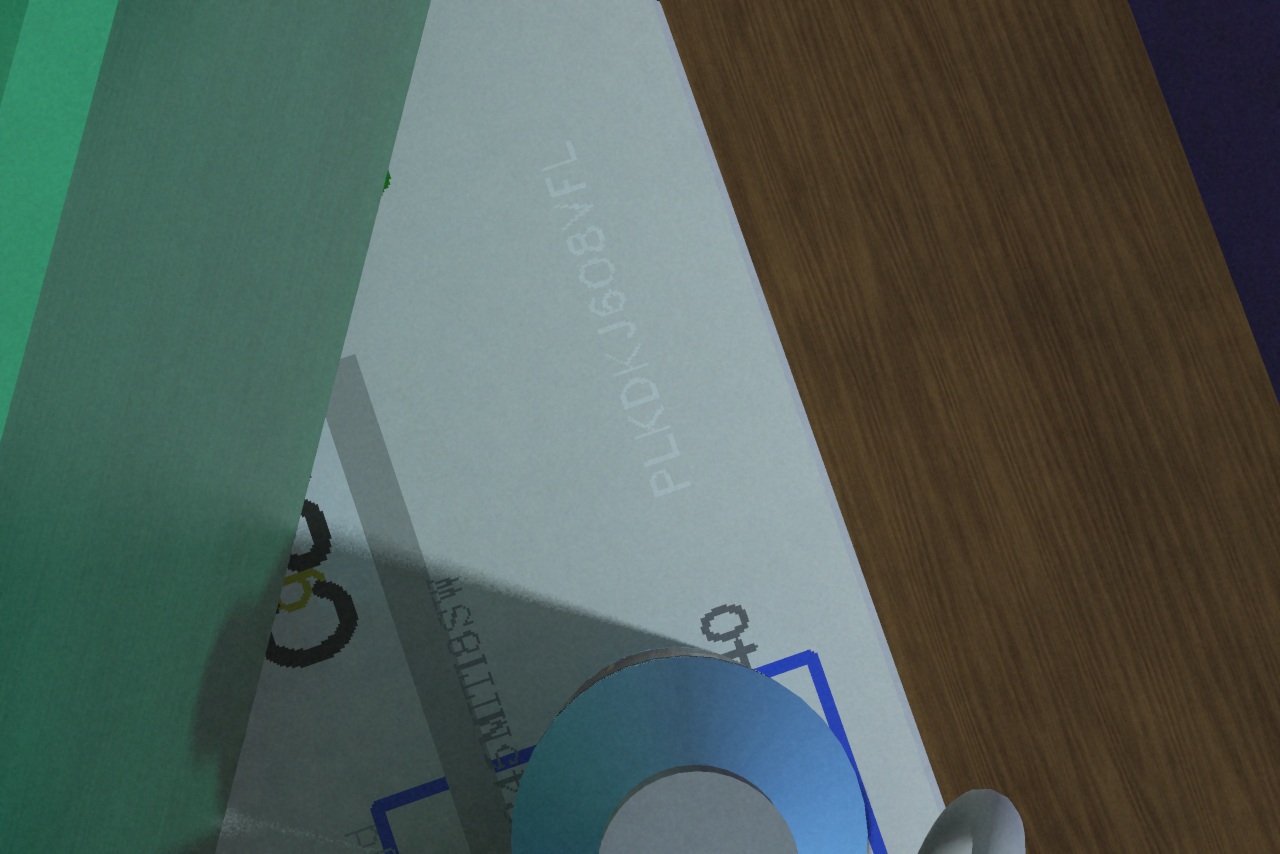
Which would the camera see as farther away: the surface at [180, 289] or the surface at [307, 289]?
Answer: The surface at [307, 289].
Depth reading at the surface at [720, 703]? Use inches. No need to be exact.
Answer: Roughly 13 inches.
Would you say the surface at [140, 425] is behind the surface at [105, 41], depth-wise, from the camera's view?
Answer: Yes.
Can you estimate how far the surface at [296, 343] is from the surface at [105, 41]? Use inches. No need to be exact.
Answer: Roughly 7 inches.
